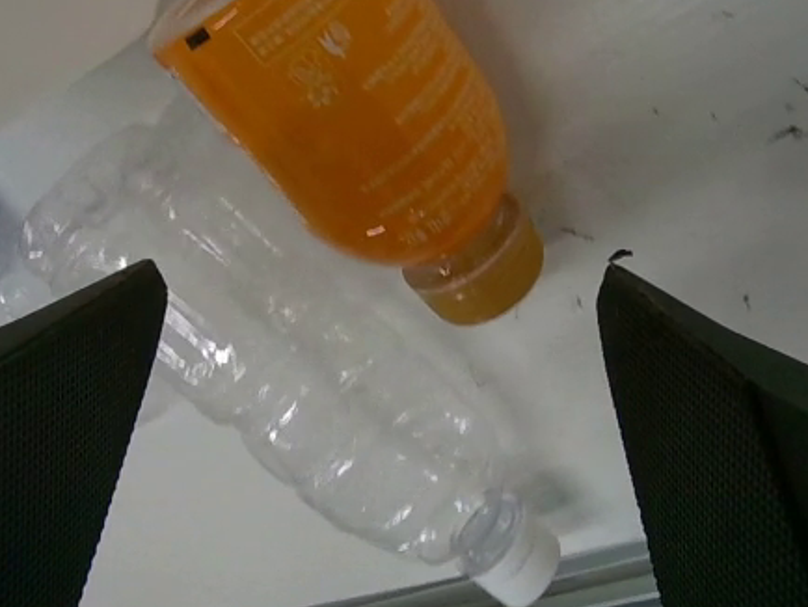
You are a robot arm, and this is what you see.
- gripper lateral delta to the bottle at pixel (317, 49): left: 0.5 inches
